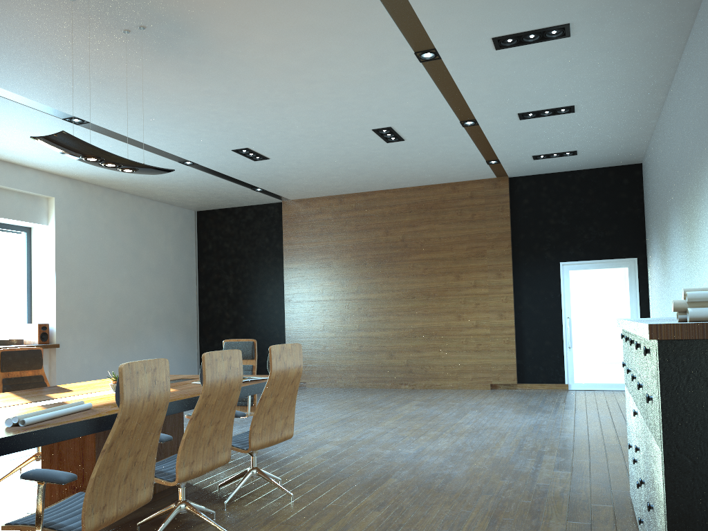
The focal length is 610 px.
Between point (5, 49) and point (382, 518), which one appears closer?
point (382, 518)

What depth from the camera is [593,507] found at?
13.2 ft

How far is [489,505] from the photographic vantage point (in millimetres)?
4150

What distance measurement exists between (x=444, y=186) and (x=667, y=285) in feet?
14.8

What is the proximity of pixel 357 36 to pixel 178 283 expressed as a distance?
27.1 ft

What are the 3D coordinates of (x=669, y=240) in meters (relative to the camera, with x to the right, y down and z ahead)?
(3.75, -0.64, 7.28)

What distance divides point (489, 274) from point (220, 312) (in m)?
5.60

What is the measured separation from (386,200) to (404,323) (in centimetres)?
232

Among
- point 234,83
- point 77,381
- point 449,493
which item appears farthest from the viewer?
point 77,381

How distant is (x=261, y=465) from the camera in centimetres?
550

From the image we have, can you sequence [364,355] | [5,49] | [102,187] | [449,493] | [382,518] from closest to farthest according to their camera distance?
[382,518] < [449,493] < [5,49] < [102,187] < [364,355]

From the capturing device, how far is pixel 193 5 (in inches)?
184

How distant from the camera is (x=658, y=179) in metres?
8.05

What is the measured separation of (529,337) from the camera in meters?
10.6

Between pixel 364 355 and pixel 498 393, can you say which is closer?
pixel 498 393

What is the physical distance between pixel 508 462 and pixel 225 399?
9.24ft

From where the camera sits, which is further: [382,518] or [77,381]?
[77,381]

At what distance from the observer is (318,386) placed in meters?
11.8

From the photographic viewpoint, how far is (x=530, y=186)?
10651 millimetres

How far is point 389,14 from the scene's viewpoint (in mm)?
4913

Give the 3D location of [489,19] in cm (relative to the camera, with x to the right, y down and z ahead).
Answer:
(111, -225, 502)

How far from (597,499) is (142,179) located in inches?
335

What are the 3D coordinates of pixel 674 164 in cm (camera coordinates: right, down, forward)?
(348, -141, 664)
